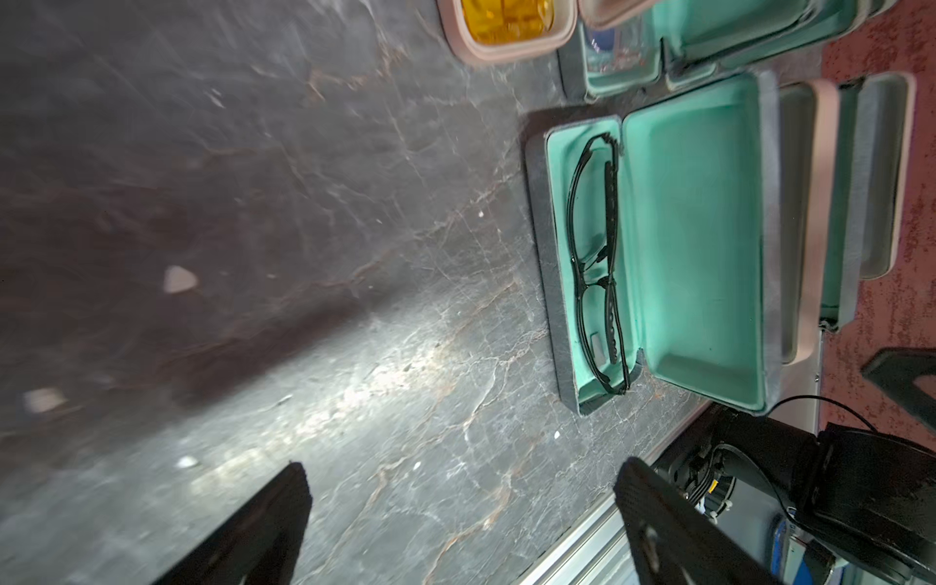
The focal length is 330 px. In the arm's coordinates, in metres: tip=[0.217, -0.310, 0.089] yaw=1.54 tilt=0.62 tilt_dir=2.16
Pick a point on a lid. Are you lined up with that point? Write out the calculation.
Lid: pixel (810, 98)
Going straight down, the gripper lands at: (388, 386)
Gap right in the picture ≈ 0.212 m
Gap up in the picture ≈ 0.136 m
Picture right, in the arm's axes = (cos(yaw), sin(yaw)) = (cos(1.54), sin(1.54)) = (0.031, 1.000)
Picture up, in the arm's axes = (-sin(yaw), cos(yaw)) = (-1.000, 0.031)
Move = gap right × picture right + gap up × picture up = 0.212 × (0.031, 1.000) + 0.136 × (-1.000, 0.031) = (-0.129, 0.216) m
Goal = tip + move = (0.217, -0.310) + (-0.129, 0.216) = (0.088, -0.094) m
Length of the move = √((-0.129)² + 0.216²) = 0.252 m
Lined up (within 0.02 m)? 0.252 ≥ 0.02, so no
